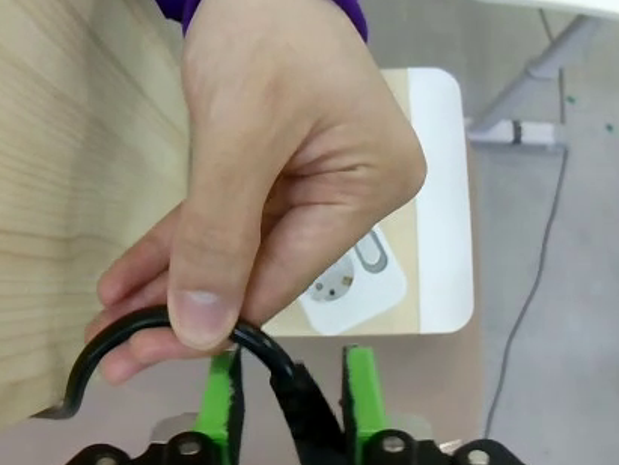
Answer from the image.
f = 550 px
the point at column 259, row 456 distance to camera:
16.7 inches
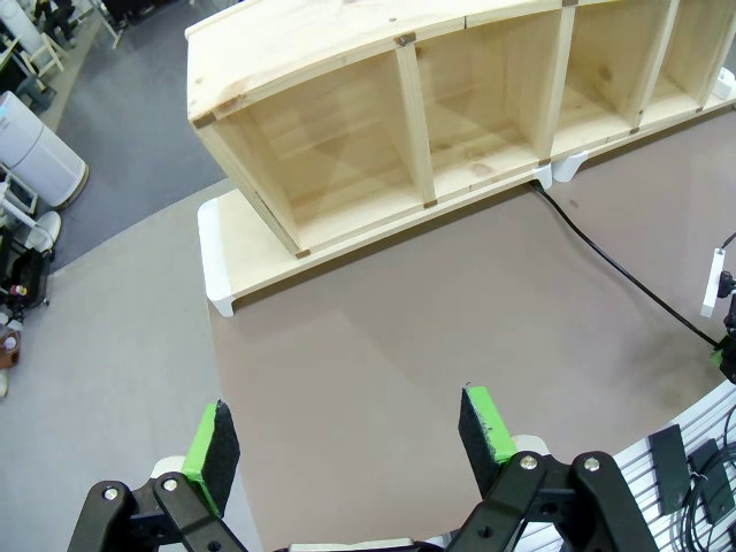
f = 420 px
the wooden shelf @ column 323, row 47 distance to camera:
13.3 inches
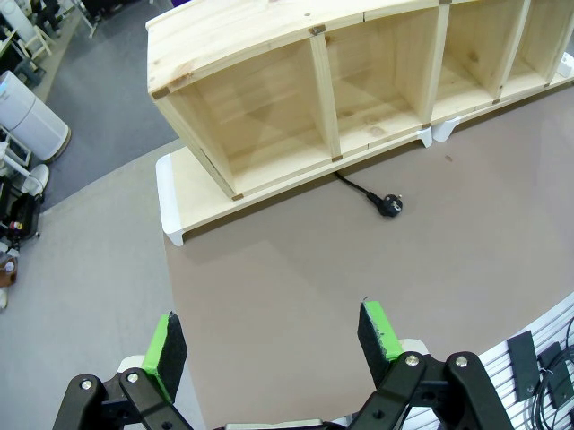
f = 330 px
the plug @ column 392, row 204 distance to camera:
21.9 inches
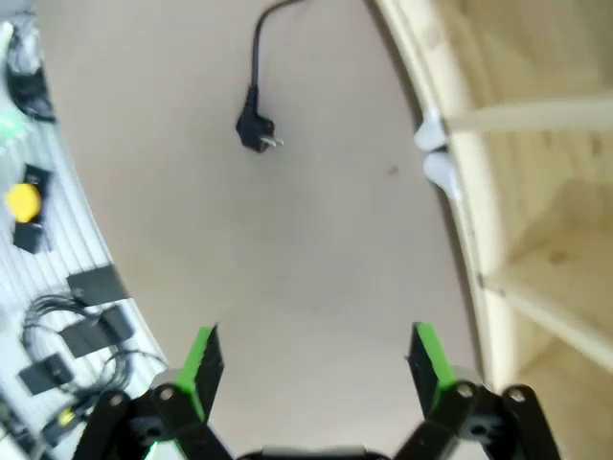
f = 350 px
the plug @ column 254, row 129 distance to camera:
13.6 inches
